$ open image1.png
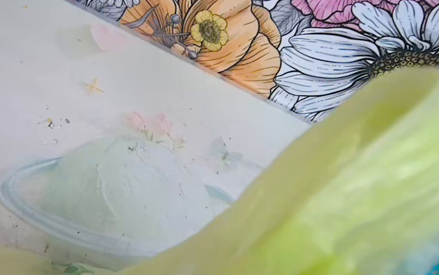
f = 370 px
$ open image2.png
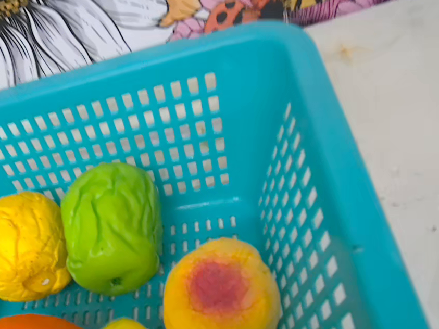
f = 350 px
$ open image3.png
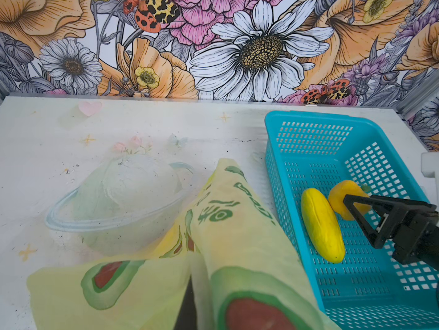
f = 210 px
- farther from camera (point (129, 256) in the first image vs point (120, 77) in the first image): Point (120, 77) in the first image.
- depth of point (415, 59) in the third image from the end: 56.0 cm.
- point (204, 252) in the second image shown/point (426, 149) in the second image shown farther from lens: Point (426, 149) in the second image shown.
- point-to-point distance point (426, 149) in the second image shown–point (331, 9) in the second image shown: 20.9 cm.
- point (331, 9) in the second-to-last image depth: 43.6 cm.
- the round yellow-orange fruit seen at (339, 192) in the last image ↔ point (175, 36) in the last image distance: 45.2 cm.
